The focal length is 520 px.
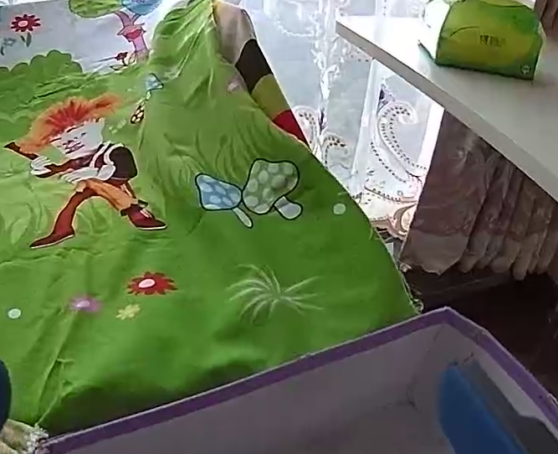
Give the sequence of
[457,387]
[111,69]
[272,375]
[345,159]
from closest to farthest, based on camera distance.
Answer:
[457,387]
[272,375]
[111,69]
[345,159]

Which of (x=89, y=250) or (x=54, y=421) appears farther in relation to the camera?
(x=89, y=250)

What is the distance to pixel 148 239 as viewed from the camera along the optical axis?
0.424 metres

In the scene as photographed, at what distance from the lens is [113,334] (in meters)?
0.331

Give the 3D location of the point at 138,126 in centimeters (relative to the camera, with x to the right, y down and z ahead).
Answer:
(-15.3, -11.0, 54.1)

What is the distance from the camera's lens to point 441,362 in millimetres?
387

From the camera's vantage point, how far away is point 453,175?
3.363 ft

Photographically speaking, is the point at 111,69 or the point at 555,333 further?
the point at 555,333

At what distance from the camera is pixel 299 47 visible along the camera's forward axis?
83.8 centimetres

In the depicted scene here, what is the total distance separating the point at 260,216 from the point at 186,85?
0.186 m

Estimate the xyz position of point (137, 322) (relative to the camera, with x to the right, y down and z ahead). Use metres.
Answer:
(-0.096, 0.067, 0.341)

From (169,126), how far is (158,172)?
0.051 m

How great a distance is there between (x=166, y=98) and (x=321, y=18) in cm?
41.2

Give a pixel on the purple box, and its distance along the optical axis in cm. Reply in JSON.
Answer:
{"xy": [221, 398], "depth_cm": 30.1}

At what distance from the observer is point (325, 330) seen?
0.358 m

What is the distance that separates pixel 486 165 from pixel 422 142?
0.499ft

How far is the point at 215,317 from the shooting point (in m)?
0.358

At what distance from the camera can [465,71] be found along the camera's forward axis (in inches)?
21.63
